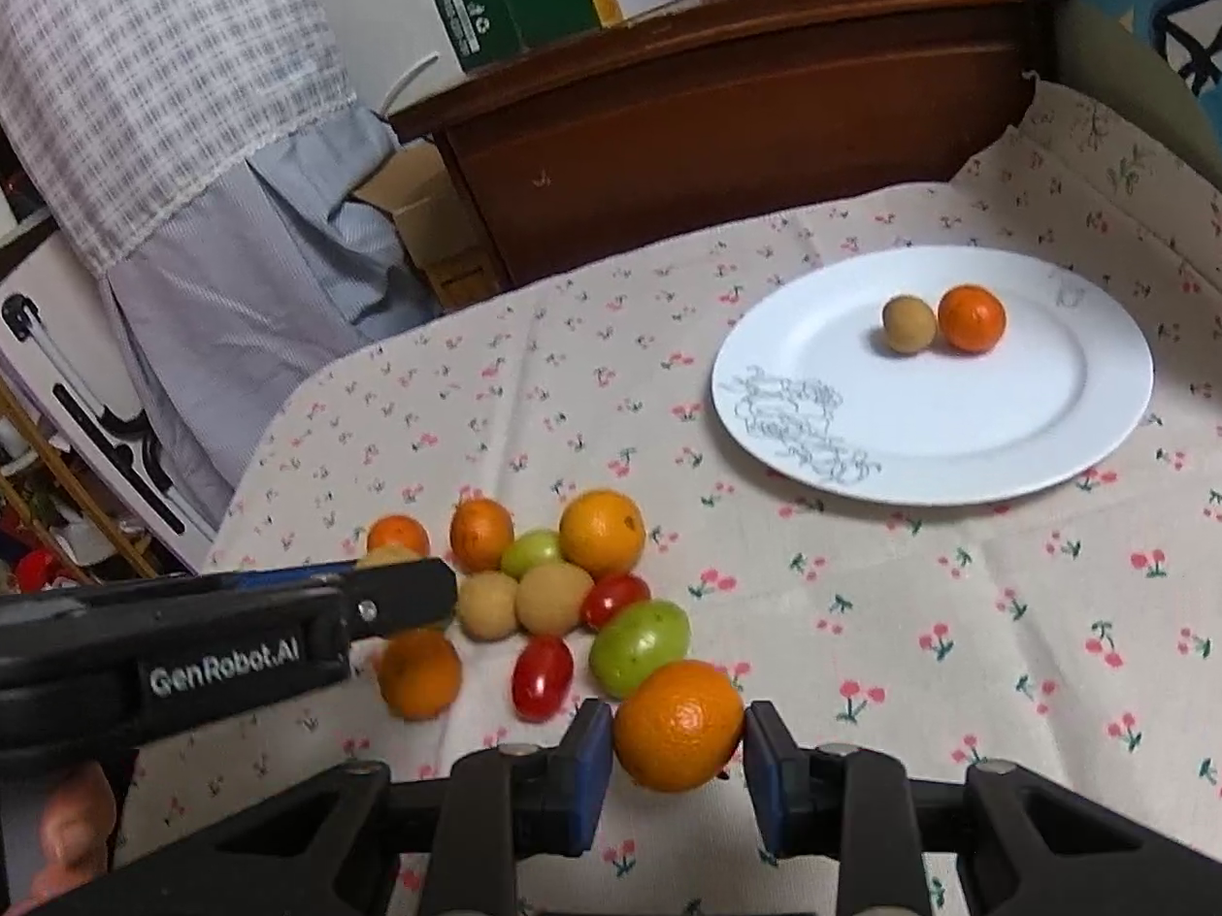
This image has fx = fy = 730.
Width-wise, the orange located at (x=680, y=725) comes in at 2.8 cm.
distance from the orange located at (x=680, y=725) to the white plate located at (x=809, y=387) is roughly 22.4 cm
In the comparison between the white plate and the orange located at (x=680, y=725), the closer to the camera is the orange.
